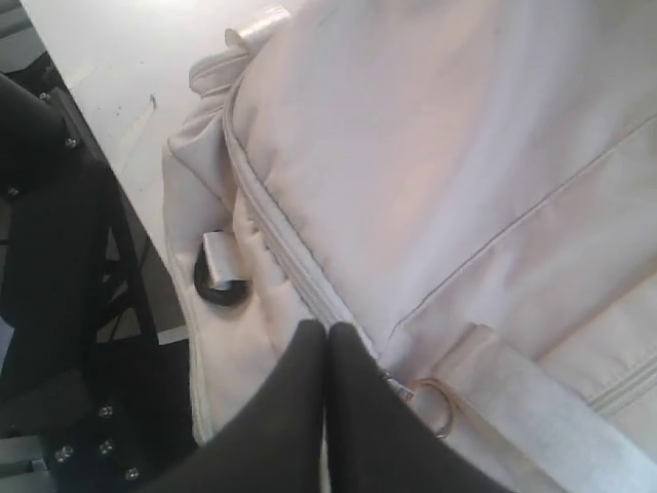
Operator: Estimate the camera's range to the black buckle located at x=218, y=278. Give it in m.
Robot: 0.277 meters.
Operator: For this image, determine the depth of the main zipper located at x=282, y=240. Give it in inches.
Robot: 10.1 inches.
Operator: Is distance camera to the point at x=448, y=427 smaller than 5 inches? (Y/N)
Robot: N.
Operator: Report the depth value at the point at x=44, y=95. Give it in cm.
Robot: 53.3 centimeters.
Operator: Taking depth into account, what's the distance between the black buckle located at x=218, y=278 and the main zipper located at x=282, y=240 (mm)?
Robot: 47 millimeters.
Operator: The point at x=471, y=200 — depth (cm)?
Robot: 28.1 centimeters.
